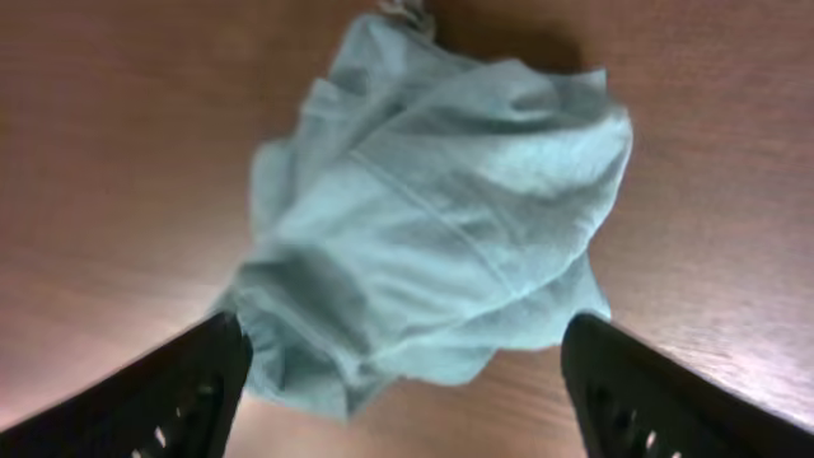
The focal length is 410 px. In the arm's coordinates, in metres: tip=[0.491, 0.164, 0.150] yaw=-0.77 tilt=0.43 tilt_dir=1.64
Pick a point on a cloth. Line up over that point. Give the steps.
Cloth: pixel (434, 190)
Spot straight below the gripper: (456, 301)
Offset right in the image ≈ -0.009 m
Offset up in the image ≈ 0.040 m
Image right, in the arm's axes = (cos(yaw), sin(yaw)) = (cos(-0.77), sin(-0.77)) = (0.718, -0.696)
Image up, in the arm's axes = (-sin(yaw), cos(yaw)) = (0.696, 0.718)
Move = offset right × image right + offset up × image up = -0.009 × (0.718, -0.696) + 0.040 × (0.696, 0.718) = (0.021, 0.035) m
New position = tip + move = (0.491, 0.164) + (0.021, 0.035) = (0.512, 0.199) m
Length of the move = √(0.021² + 0.035²) = 0.041 m
Lined up to begin with (within 0.02 m)? 0.041 ≥ 0.02, so no
